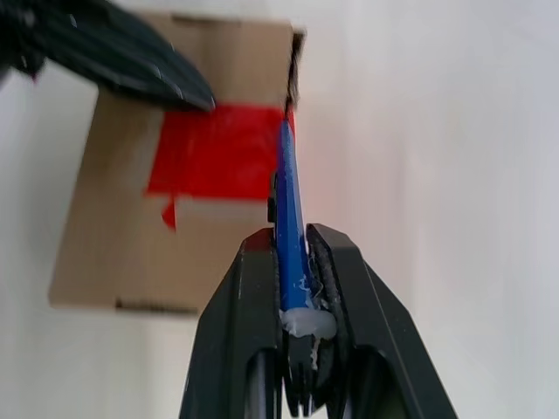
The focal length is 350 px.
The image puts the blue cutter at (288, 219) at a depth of 85 mm.
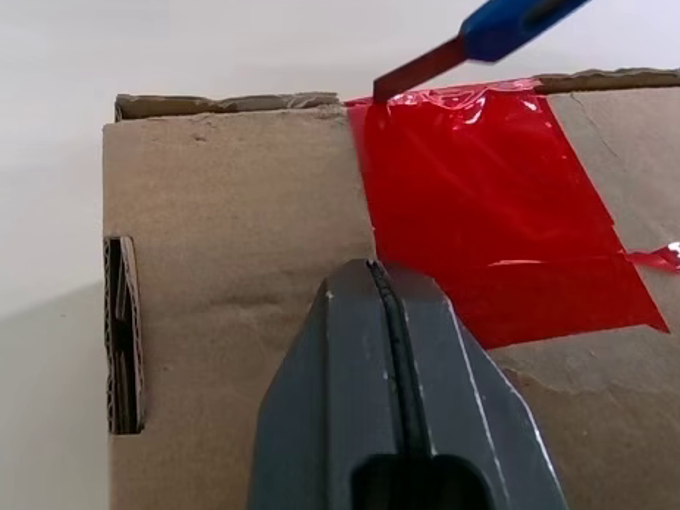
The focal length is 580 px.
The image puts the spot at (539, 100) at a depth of 136 mm.
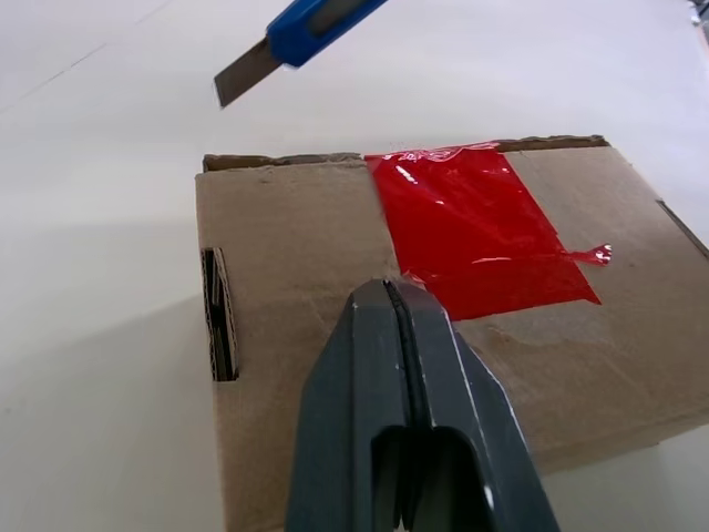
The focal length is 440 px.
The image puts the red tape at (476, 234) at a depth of 119 mm.
